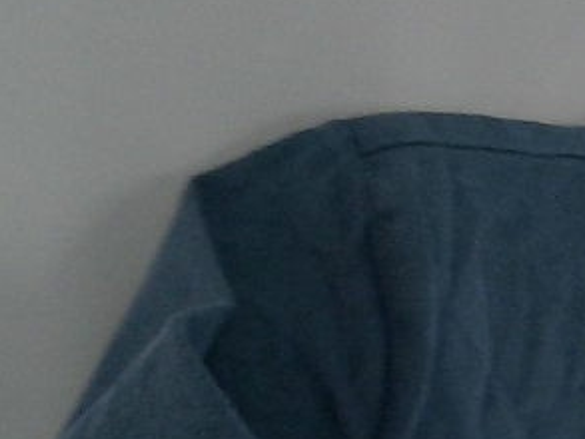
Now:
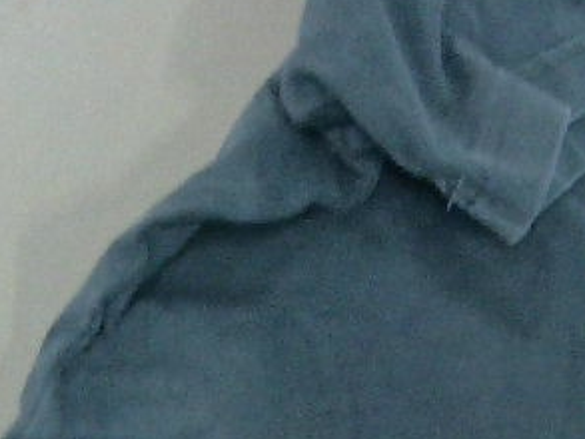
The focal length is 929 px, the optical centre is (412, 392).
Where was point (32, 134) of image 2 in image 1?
out of view
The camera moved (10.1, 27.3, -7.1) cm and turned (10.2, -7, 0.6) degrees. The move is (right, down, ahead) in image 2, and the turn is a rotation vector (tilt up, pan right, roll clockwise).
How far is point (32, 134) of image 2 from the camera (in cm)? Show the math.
Same point in image 1: out of view, so can't triangulate
Depth by eye ≈ 25.0 cm
